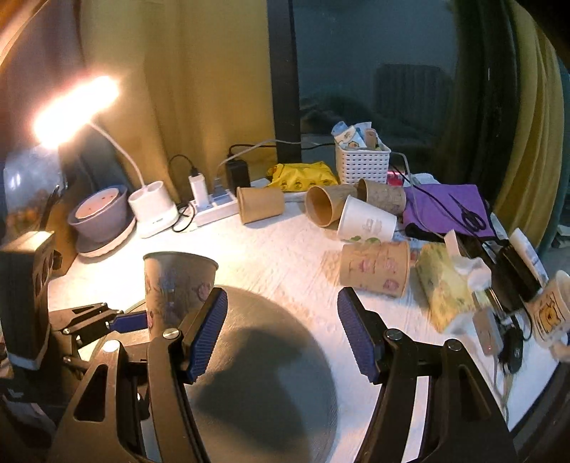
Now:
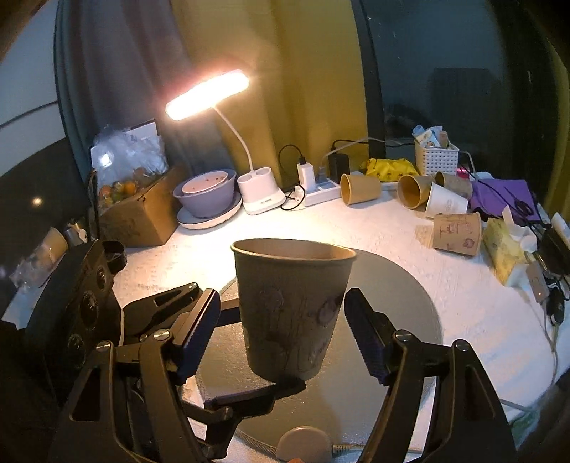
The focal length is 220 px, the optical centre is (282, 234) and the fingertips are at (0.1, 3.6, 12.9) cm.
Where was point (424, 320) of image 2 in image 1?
[319, 390]
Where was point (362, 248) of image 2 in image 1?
[246, 287]
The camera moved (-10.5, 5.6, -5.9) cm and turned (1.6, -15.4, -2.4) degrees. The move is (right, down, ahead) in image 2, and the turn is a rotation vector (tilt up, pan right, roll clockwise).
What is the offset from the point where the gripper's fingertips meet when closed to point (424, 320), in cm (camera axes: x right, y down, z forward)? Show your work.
Same point in image 1: (319, 390)
Lens distortion: too large to triangulate
Depth ≈ 21.3 cm
Right of the camera ≈ 17.5 cm
Down from the camera ≈ 10.6 cm
From the fingertips = (right, down, depth) − fingertips = (17.5, 10.6, 21.3) − (0.1, 3.6, 12.9) = (17.4, 7.0, 8.4) cm
Between the fingers? no
